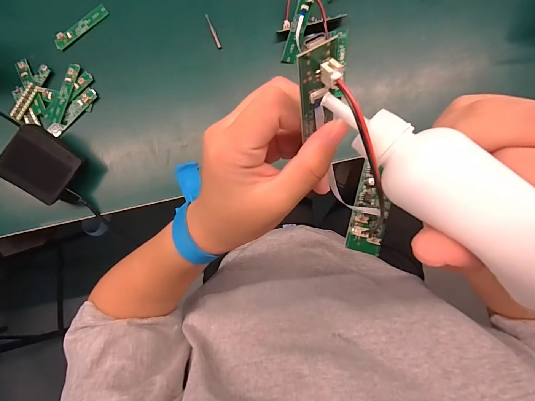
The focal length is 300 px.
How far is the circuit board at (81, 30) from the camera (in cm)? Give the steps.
Edges: (55, 45), (105, 6)
True size ≈ 8.6 cm
Apparent size = √((105 - 55)² + (45 - 6)²) = 63 px
Distance from the camera = focal length · true size / apparent size = 300 · 8.6 / 63 = 41.0 cm
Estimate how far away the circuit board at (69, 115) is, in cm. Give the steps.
Edges: (50, 133), (96, 91)
True size ≈ 8.4 cm
Apparent size = √((96 - 50)² + (133 - 91)²) = 62 px
Distance from the camera = focal length · true size / apparent size = 300 · 8.4 / 62 = 40.6 cm
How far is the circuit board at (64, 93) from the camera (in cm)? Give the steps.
Edges: (77, 64), (51, 122)
True size ≈ 8.6 cm
Apparent size = √((77 - 51)² + (122 - 64)²) = 64 px
Distance from the camera = focal length · true size / apparent size = 300 · 8.6 / 64 = 40.3 cm
